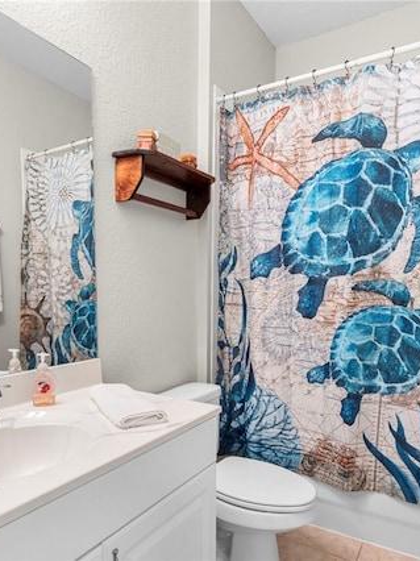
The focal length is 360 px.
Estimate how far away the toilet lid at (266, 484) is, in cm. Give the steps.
Opposite edges: (215, 476), (316, 497)
Physical span ≈ 38.9 cm
Span in pixels = sqrt((316 - 215)^2 + (497 - 476)^2) = 103 px
Depth = focal length * physical span / span in pixels = 360 * 38.9 / 103 = 136.0 cm
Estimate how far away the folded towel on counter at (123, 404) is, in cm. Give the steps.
Opposite edges: (92, 387), (156, 424)
Physical span ≈ 20.3 cm
Span in pixels = sqrt((156 - 92)^2 + (424 - 387)^2) = 74 px
Depth = focal length * physical span / span in pixels = 360 * 20.3 / 74 = 98.8 cm
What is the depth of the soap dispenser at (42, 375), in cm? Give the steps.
Opposite edges: (44, 352), (44, 406)
Physical span ≈ 16.7 cm
Span in pixels = 406 - 352 = 54 px
Depth = focal length * physical span / span in pixels = 360 * 16.7 / 54 = 111.3 cm
